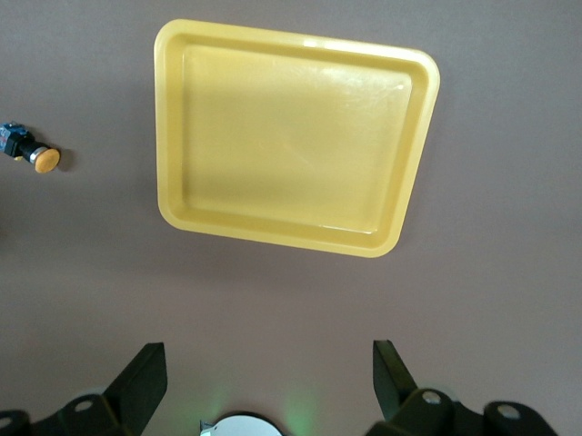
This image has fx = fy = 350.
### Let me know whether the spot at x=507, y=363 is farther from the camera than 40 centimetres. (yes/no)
Yes

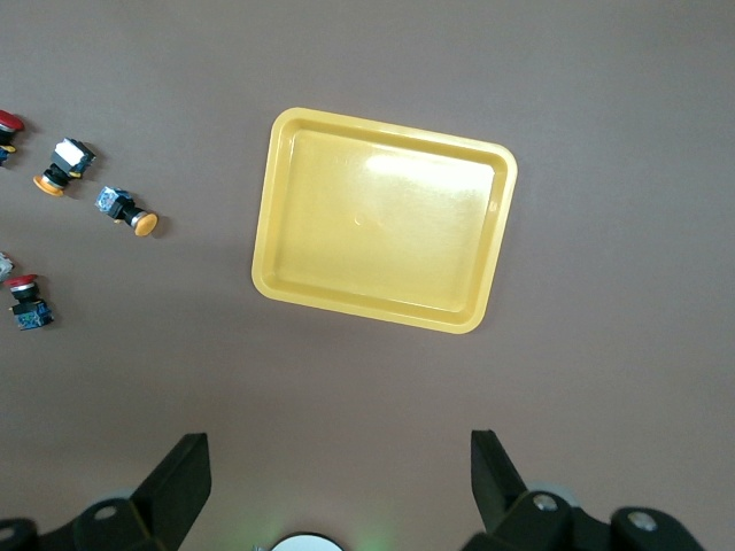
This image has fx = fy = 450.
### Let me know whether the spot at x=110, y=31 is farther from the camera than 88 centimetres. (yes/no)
No

